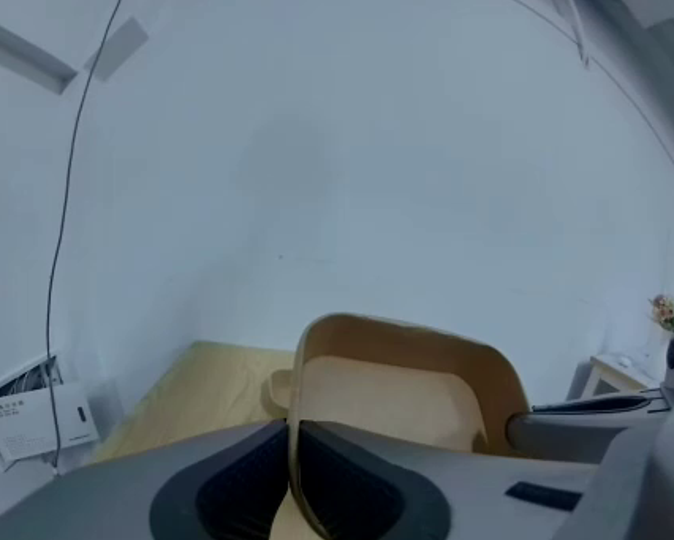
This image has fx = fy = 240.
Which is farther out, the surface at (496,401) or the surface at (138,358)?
The surface at (138,358).

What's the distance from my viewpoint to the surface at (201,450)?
6 cm.

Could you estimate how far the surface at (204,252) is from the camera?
53 cm.

